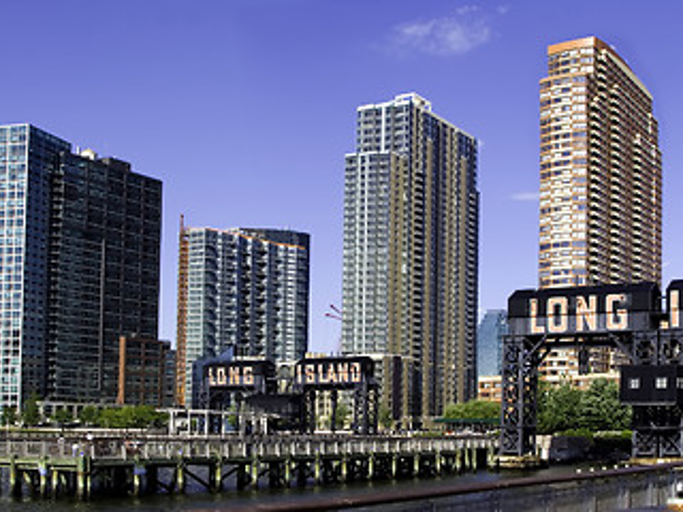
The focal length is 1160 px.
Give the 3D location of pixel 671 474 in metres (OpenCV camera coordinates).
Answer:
(8.67, 5.76, 29.77)

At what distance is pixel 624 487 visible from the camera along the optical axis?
26375 mm

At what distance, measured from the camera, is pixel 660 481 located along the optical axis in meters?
28.8

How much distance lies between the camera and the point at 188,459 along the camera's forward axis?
80805 mm

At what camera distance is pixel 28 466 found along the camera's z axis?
76.6 m

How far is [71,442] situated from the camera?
7532 cm

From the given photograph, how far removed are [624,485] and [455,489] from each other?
28.9ft

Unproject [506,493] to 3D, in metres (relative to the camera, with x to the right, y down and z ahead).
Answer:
(3.01, 4.33, 20.88)

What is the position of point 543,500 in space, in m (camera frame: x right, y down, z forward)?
(3.90, 4.73, 22.12)

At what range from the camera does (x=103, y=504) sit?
69.9 meters

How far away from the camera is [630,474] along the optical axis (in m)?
26.8

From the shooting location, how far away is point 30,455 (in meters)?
76.4

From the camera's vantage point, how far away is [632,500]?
88.1 ft

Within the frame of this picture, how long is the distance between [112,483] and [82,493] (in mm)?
4469
